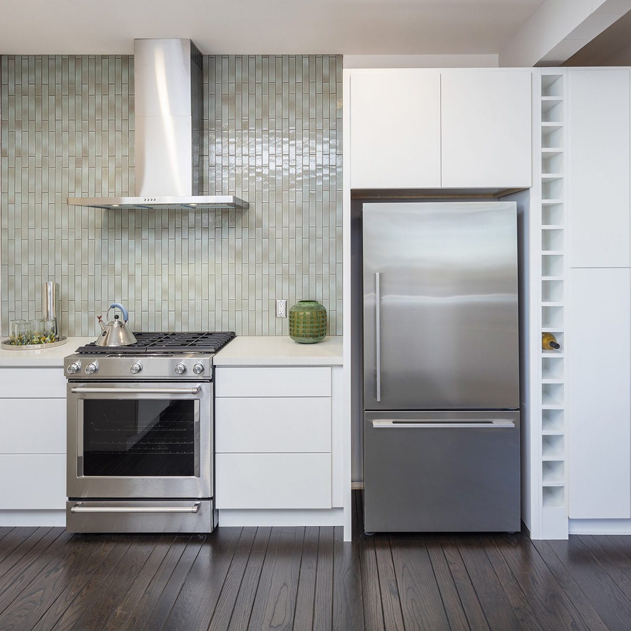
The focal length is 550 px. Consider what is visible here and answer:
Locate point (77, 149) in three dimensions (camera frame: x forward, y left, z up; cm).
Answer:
(326, 142, 99)

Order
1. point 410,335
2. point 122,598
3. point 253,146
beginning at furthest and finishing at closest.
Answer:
point 253,146 > point 410,335 > point 122,598

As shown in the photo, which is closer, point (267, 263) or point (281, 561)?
point (281, 561)

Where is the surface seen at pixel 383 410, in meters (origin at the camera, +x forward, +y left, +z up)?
(2.59, -0.32, -0.45)

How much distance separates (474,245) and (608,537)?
5.04 ft

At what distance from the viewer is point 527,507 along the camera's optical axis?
8.68ft

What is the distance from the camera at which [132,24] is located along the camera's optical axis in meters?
2.80

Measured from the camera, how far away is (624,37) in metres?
2.89

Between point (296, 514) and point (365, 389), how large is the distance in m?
0.74

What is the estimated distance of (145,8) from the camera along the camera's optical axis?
2.62m

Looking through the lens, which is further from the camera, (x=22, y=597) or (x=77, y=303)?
(x=77, y=303)

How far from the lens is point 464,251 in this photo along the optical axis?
99.4 inches

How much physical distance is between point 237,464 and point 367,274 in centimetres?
112

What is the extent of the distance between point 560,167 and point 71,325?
9.35 ft

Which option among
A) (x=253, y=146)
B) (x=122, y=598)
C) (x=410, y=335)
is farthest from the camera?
(x=253, y=146)

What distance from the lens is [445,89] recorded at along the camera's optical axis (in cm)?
250

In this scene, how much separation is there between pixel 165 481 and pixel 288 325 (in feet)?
3.60

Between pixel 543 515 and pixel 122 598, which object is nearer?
pixel 122 598

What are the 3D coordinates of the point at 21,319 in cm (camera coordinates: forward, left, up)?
(330, 178, -2)

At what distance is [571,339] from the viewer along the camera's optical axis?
255 cm

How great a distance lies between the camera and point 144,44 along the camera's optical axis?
2.97 metres

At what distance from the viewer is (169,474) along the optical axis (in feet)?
8.62

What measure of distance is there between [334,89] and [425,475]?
2236 mm
